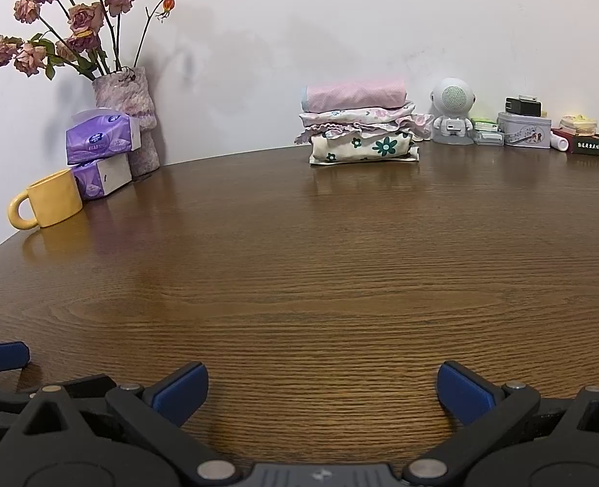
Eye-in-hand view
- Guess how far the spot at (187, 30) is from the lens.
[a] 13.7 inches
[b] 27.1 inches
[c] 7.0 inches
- [b] 27.1 inches
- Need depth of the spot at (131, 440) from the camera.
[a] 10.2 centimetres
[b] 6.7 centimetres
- [b] 6.7 centimetres
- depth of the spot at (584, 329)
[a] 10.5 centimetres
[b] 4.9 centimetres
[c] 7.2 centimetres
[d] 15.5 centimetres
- [d] 15.5 centimetres
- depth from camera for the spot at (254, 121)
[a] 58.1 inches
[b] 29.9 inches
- [b] 29.9 inches
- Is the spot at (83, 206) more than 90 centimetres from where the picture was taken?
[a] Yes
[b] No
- [b] No
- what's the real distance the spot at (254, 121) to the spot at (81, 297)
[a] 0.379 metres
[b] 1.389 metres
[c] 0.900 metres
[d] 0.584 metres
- [d] 0.584 metres
